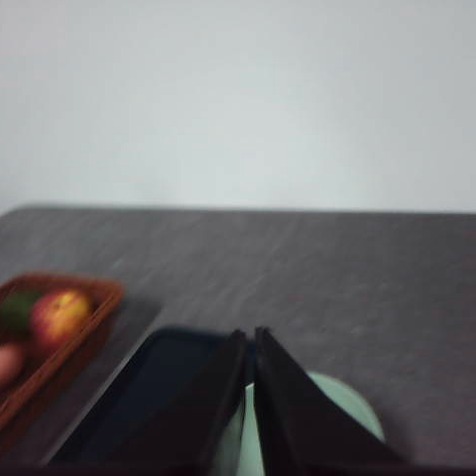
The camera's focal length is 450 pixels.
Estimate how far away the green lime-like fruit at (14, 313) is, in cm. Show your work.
Actual size ≈ 5.2 cm
Endpoints: (9, 330), (23, 290)
Apparent size = √((23 − 9)² + (330 − 290)²) = 42 px
Distance from the camera = focal length × actual size / apparent size = 450 × 5.2 / 42 = 55.7 cm
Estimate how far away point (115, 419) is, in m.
0.458
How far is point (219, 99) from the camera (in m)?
0.729
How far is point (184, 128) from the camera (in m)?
0.784
